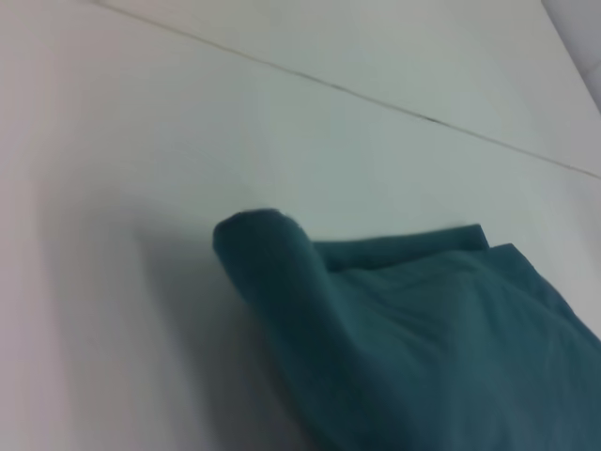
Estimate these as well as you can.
[INFO] farther one between pixel x=167, y=46 and pixel x=112, y=192: pixel x=167, y=46
[INFO] pixel x=94, y=106 camera distance (centimetres): 25.7
[INFO] dist pixel x=202, y=212 to pixel x=167, y=46 (centimetres): 10.1
[INFO] camera range to pixel x=202, y=212 (centimetres): 26.6
[INFO] 3D dist pixel x=112, y=192 to pixel x=94, y=106 (centimetres): 4.4
